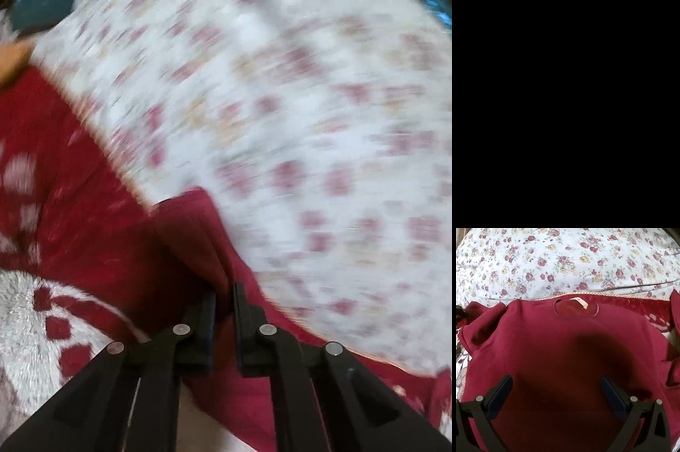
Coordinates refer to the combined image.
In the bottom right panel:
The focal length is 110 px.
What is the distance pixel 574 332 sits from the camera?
0.491ft

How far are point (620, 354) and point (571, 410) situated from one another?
8.9 centimetres

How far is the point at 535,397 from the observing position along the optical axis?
104mm

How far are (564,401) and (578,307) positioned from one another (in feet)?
0.577

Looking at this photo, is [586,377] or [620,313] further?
[620,313]

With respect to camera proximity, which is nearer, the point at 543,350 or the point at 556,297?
the point at 543,350

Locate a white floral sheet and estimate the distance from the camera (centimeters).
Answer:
(561,262), 23.4 centimeters

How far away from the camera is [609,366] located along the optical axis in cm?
11.7

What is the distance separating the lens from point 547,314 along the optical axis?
19.2 cm

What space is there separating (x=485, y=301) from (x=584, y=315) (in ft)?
1.324

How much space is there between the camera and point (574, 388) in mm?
107

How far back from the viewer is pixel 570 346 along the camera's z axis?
0.139 metres

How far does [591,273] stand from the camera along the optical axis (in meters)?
0.239

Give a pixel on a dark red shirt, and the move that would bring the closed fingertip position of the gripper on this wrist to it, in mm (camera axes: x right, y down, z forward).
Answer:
(561, 338), offset (4, -46, 23)

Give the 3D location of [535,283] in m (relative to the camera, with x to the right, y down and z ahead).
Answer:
(-0.091, -0.170, 0.271)

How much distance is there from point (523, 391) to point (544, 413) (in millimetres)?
38

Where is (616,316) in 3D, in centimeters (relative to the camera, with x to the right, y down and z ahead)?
(9.3, -4.7, 18.5)

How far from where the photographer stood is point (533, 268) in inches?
9.74
